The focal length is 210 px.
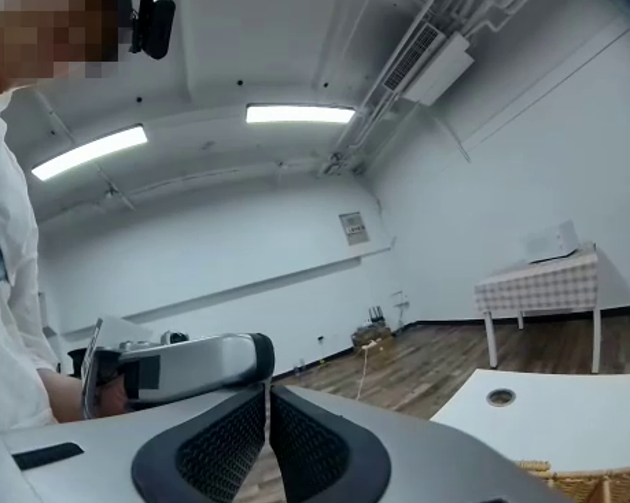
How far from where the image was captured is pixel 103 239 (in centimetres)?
198.5

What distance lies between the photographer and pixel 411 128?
285.0cm

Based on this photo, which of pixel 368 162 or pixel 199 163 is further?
pixel 368 162

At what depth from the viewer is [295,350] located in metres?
2.645

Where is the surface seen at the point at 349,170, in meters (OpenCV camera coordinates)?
(0.651, -1.479, 3.842)

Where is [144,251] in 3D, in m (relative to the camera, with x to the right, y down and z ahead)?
(-2.231, -0.073, 2.194)

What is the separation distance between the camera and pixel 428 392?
56.62 inches

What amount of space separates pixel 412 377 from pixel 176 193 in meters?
3.683

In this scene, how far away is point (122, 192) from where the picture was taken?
1.926 m

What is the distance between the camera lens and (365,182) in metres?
3.944

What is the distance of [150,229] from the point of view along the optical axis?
7.530 feet

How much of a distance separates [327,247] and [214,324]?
1.976 metres

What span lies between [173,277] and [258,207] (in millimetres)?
1563

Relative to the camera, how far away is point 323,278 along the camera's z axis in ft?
10.171

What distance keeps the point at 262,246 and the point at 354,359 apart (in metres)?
2.010

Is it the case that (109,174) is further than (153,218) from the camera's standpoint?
No

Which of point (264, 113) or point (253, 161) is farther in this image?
point (253, 161)
